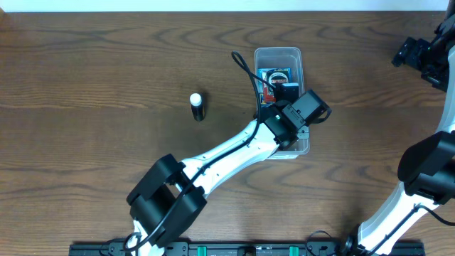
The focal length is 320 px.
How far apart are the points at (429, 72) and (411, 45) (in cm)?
7.7
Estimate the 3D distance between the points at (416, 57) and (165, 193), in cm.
60.6
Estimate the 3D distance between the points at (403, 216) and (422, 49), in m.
0.370
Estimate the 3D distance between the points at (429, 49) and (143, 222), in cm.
64.4
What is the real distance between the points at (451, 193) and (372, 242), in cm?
19.9
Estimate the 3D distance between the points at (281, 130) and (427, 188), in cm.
25.2
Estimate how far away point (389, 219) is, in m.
0.601
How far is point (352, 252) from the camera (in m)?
0.700
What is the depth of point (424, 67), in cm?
69.1
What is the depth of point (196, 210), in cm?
43.7
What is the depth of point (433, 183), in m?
0.514
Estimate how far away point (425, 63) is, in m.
0.682
